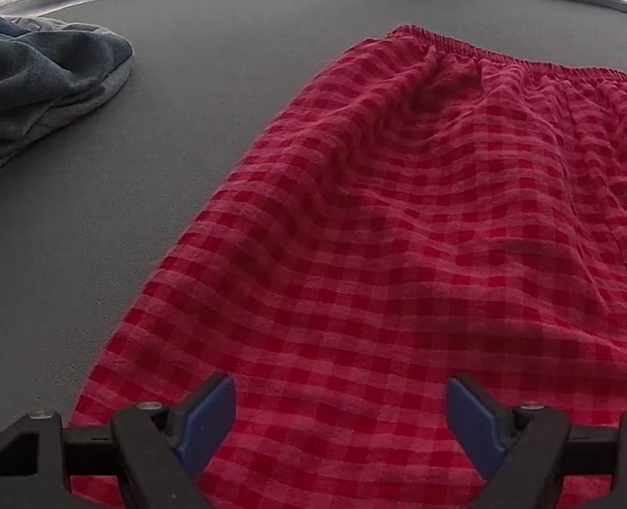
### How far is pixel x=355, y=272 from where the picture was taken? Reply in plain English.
Somewhere near 23.7 cm.

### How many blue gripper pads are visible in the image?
There are two blue gripper pads visible.

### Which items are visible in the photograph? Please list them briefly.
Red checked garment, bundled denim-like fabric, grey surface, gripper jaws

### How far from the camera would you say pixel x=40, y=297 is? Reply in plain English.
24.8 cm, roughly.

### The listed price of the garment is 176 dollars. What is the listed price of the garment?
176 dollars

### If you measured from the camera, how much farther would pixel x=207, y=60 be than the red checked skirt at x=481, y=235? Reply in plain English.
Pixel x=207, y=60 sits 17.0 cm further back.

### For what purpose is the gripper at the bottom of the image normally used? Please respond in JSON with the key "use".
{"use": "grasping and holding objects"}

